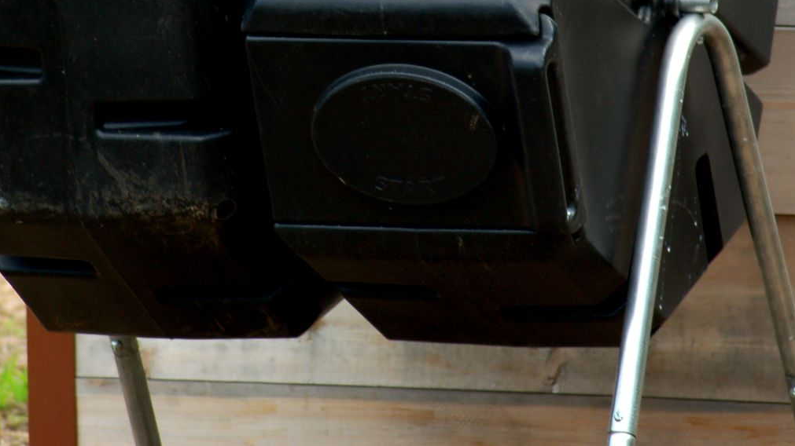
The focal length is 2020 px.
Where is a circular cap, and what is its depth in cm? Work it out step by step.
Position in the image: (405, 133)
Edges: (313, 116), (495, 151)
Apparent size = sqrt((495 - 313)^2 + (151 - 116)^2) = 185 px
Physical size ≈ 15.0 cm
Distance from the camera = focal length * physical size / apparent size = 2020 * 15.0 / 185 = 163.8 cm
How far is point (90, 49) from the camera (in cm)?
171.4
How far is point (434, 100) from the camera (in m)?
1.622
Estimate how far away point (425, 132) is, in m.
1.637
